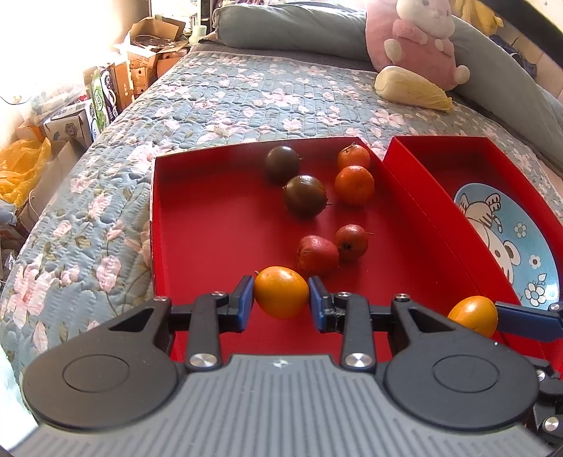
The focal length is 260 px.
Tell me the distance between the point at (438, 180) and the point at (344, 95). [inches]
10.5 inches

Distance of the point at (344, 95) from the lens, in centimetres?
47.0 centimetres

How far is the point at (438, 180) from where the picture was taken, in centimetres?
31.2 centimetres

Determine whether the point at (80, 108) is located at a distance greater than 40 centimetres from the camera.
yes

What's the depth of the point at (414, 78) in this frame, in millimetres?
452 millimetres

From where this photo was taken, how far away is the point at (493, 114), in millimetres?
603 millimetres

